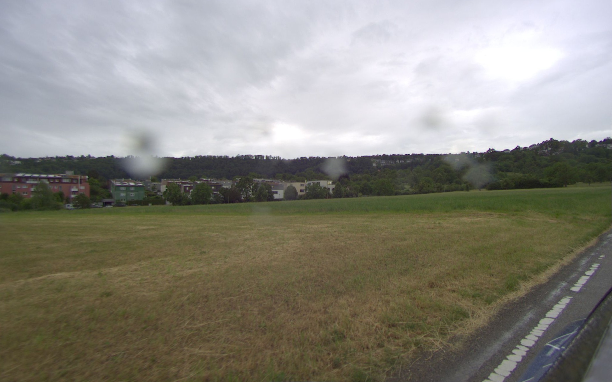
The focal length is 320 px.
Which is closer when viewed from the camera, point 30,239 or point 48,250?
point 48,250

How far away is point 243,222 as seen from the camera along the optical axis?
51.7 feet

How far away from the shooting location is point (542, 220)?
1347 centimetres

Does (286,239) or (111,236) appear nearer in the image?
(286,239)

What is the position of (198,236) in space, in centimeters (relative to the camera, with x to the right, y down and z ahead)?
(-352, 161, 1078)

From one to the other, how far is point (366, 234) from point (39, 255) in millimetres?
8773

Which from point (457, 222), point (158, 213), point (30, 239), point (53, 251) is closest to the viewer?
point (53, 251)

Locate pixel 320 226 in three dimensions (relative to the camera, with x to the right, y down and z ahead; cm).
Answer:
(74, 154, 1283)

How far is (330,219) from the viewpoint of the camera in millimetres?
15991

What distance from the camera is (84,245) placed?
9.39 m

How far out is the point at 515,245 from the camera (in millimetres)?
7999

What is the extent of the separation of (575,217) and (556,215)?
2.91 ft

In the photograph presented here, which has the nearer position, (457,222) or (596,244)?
(596,244)

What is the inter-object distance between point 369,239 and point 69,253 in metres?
7.76

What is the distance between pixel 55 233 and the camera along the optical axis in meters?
12.9

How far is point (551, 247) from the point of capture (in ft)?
26.2

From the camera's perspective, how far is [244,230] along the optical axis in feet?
40.1

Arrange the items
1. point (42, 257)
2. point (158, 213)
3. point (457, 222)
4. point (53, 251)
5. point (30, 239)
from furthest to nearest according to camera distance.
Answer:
point (158, 213) → point (457, 222) → point (30, 239) → point (53, 251) → point (42, 257)

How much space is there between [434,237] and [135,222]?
1551 centimetres

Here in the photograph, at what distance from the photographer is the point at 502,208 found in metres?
17.7

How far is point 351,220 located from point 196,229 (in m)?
7.24

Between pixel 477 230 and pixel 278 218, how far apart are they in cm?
1000

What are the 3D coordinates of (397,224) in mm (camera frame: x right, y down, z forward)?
(3778, 1424, 12452)
